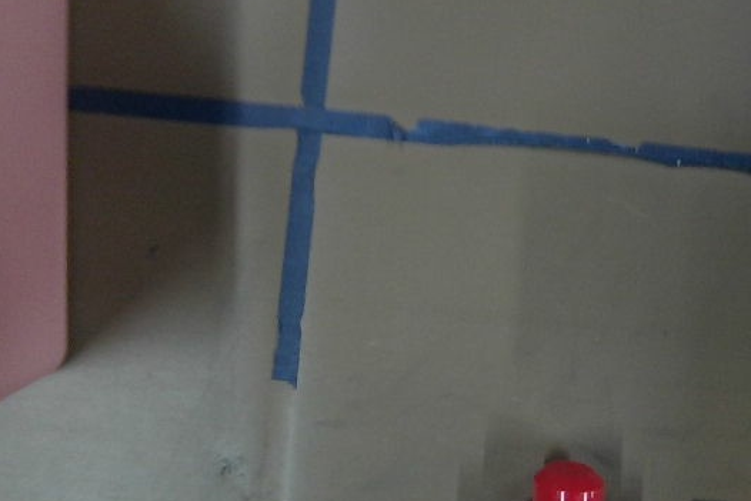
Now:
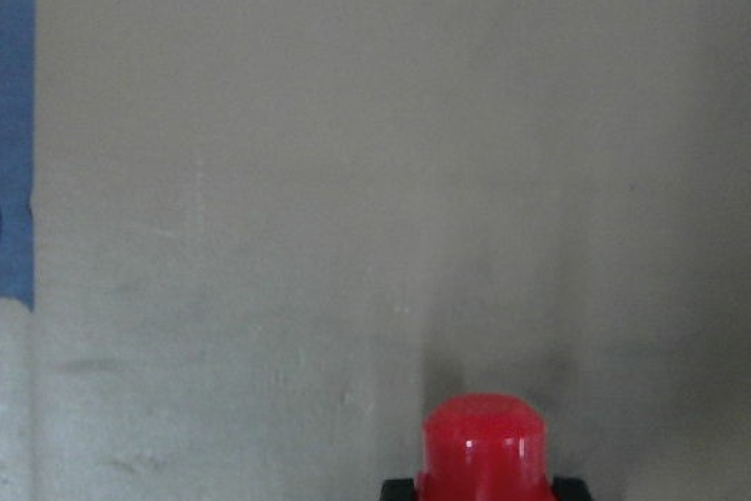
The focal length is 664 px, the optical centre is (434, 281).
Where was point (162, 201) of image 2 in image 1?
[379, 327]
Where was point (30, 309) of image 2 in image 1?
[294, 387]
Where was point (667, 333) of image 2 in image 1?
[680, 423]
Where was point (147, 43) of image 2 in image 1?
[378, 233]
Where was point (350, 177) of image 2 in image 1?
[493, 318]
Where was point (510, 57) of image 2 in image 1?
[593, 252]
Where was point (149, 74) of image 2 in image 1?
[378, 251]
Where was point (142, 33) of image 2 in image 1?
[375, 227]
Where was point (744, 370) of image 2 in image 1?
[726, 448]
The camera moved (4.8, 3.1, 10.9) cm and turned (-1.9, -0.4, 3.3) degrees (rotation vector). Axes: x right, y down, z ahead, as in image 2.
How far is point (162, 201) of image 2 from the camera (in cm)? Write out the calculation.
In image 1: (379, 327)
Lens distortion: small
With the camera's turn undone = (379, 327) rotated by (1.9, 0.4, -3.3) degrees = (386, 308)
Parallax in x = 386 − 162 = 224 px
Pixels from centre = 386 − 434 = -48 px
Depth = (focal length × move right − pixels from centre × move ahead) ÷ parallax = (664 × 4.8 − (-48) × 10.9) ÷ 224 = (3187.2 − (-523.2)) ÷ 224 = 3710.4 ÷ 224 = 16.6 cm
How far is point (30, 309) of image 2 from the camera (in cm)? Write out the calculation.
In image 1: (294, 387)
Lens distortion: small
With the camera's turn undone = (294, 387) rotated by (1.9, 0.4, -3.3) degrees = (305, 372)
Parallax in x = 305 − 30 = 275 px
Pixels from centre = 305 − 434 = -129 px
Depth = (focal length × move right − pixels from centre × move ahead) ÷ parallax = (664 × 4.8 − (-129) × 10.9) ÷ 275 = (3187.2 − (-1406.1)) ÷ 275 = 4593.3 ÷ 275 = 16.7 cm
